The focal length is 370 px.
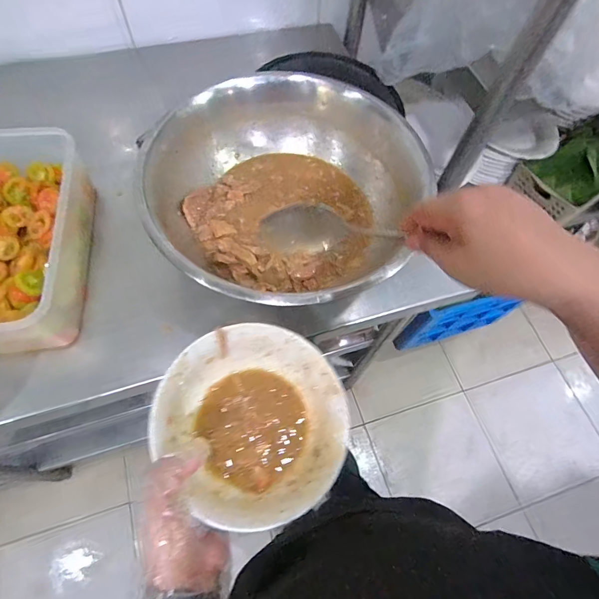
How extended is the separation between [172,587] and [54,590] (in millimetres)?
1438

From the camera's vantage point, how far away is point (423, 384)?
1.451 metres

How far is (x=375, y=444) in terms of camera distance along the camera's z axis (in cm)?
136.1

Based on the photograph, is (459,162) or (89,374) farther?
(459,162)

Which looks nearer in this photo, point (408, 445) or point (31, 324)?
point (31, 324)

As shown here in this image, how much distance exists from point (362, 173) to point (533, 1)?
0.276m

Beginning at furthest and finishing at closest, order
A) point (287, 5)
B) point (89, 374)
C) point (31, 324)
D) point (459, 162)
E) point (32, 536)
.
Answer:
1. point (32, 536)
2. point (287, 5)
3. point (459, 162)
4. point (89, 374)
5. point (31, 324)

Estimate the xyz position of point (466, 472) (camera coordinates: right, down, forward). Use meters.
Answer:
(0.602, 0.623, 1.344)

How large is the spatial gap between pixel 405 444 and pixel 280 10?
137.3 cm

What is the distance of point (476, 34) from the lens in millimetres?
511

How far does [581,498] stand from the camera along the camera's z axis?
1.209 metres

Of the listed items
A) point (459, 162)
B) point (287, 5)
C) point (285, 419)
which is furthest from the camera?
point (287, 5)

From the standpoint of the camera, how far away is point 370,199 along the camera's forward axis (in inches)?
23.24

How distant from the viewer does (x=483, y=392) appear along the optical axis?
1.407m

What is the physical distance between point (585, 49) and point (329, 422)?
0.549 metres

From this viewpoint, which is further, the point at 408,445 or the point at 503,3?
the point at 408,445

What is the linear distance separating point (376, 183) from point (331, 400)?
1.197ft

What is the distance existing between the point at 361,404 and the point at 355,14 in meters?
1.179

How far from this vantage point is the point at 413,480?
4.372 ft

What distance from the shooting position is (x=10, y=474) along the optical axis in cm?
105.3

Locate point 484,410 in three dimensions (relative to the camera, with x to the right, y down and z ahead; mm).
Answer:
(690, 411, 1392)

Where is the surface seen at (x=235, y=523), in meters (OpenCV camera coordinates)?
(-0.050, 0.177, 0.295)

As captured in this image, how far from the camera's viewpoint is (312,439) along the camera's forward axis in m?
0.372
